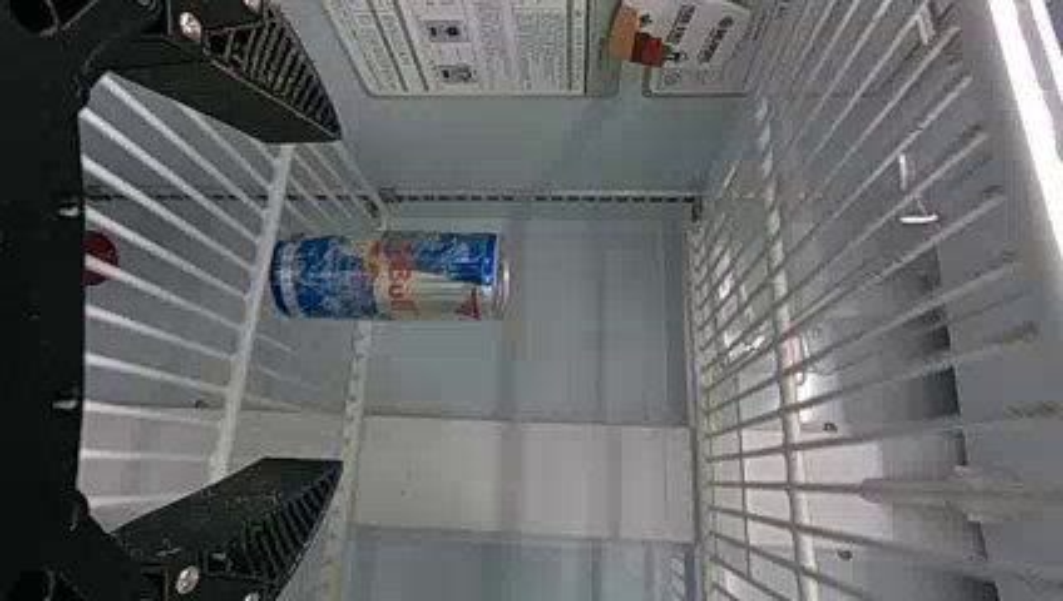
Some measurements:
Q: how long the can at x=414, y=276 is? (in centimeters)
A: Maybe 13.4 cm.
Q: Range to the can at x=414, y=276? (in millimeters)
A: Looks like 301 mm.
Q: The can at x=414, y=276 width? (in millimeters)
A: Probably around 49 mm.
